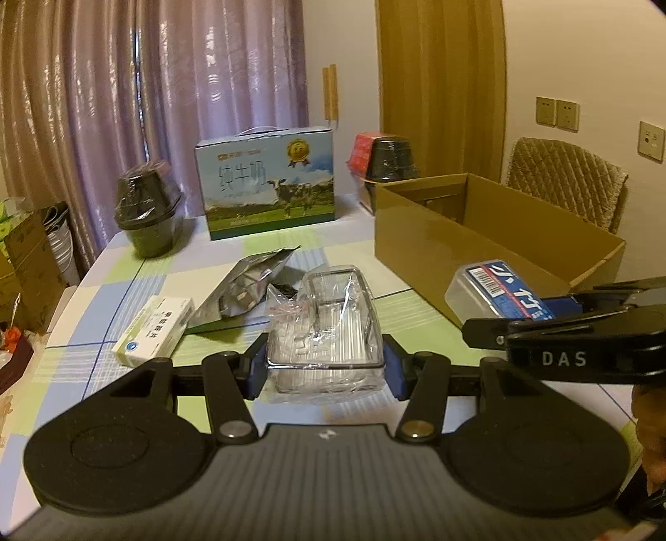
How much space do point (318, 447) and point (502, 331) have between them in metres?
0.13

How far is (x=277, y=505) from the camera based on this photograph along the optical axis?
0.04 m

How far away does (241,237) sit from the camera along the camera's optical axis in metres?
0.63

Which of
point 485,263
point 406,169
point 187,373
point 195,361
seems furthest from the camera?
point 406,169

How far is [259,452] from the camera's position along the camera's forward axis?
0.05 meters

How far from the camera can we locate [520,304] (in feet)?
0.57

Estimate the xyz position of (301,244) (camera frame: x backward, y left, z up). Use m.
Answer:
(-0.586, 0.048, 0.039)

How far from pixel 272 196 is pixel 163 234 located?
23.4cm

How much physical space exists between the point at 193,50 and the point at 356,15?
88.7 cm

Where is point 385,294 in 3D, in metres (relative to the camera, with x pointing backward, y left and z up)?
(-0.439, -0.083, -0.043)

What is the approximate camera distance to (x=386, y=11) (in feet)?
2.02

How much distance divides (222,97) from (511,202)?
4.436 feet

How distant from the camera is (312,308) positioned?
0.535 ft

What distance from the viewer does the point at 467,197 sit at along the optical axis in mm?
548

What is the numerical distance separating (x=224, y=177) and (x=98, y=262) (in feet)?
1.16

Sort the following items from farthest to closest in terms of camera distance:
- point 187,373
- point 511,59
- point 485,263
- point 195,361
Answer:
point 511,59 > point 195,361 > point 485,263 > point 187,373

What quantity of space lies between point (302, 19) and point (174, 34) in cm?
62.9

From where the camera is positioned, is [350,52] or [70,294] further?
[70,294]

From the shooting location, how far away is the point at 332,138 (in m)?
0.59

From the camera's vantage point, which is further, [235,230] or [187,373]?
[235,230]

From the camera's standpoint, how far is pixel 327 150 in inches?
23.44

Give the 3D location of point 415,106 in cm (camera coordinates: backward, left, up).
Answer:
(-77.1, -24.8, 44.6)

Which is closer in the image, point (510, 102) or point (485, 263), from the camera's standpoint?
point (485, 263)
